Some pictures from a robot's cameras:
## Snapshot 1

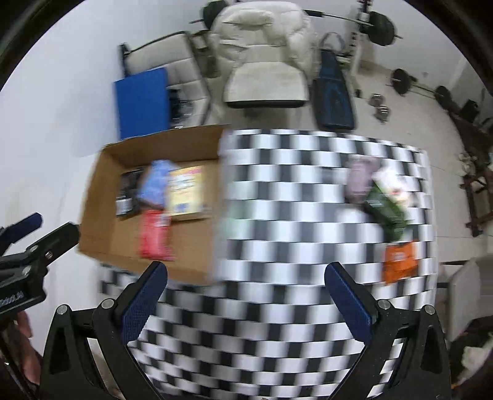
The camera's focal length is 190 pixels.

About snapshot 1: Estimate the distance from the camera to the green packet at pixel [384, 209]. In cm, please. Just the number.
27.9

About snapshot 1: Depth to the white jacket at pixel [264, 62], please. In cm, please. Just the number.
89.9

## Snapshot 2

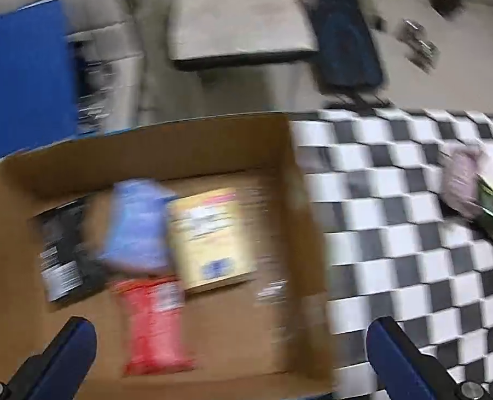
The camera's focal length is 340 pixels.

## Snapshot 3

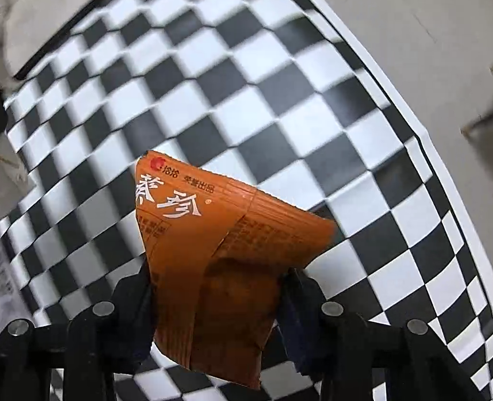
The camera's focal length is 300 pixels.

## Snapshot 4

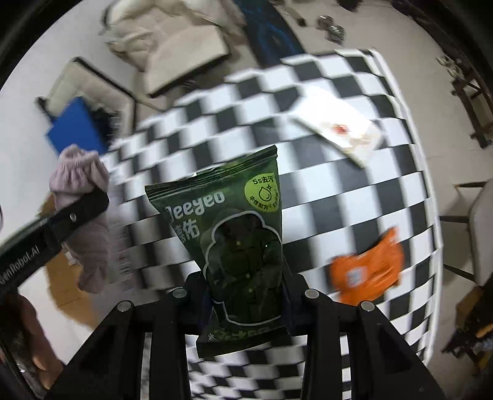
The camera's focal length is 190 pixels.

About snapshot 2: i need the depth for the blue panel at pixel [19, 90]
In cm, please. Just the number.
67.3

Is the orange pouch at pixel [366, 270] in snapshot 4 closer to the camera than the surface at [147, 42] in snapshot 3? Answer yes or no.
Yes

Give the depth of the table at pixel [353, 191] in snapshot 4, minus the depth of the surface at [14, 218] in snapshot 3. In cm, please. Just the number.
-10.0

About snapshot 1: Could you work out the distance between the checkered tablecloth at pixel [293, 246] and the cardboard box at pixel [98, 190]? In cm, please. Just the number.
44.7

